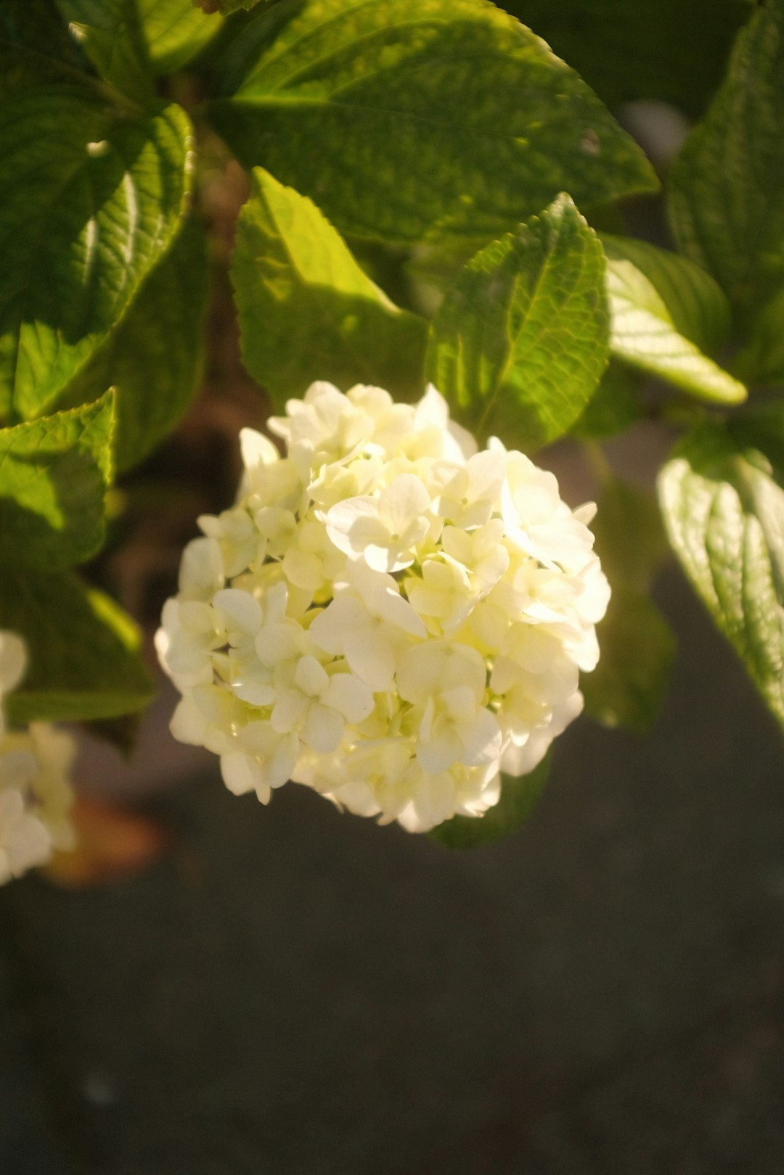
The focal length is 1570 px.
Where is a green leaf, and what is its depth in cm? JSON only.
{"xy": [525, 331], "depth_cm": 53.4}
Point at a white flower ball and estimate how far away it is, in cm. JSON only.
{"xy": [382, 612], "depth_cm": 48.0}
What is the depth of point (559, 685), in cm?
49.0
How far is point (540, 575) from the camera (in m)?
0.488
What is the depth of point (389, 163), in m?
0.554
